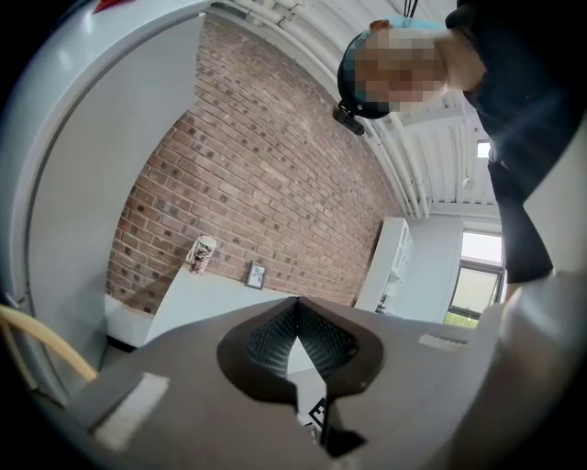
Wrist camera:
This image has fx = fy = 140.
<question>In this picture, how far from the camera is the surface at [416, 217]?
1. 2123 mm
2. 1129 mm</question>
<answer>1</answer>
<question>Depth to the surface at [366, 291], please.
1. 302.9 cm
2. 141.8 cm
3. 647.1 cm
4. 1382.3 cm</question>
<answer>2</answer>
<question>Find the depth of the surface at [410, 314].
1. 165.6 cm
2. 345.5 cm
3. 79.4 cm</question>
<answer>1</answer>
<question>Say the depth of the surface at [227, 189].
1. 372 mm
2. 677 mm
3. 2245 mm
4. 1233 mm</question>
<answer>2</answer>
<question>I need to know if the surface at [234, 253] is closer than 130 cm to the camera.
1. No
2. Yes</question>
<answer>2</answer>
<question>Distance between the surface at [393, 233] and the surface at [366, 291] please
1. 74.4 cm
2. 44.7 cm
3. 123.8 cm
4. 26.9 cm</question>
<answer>1</answer>
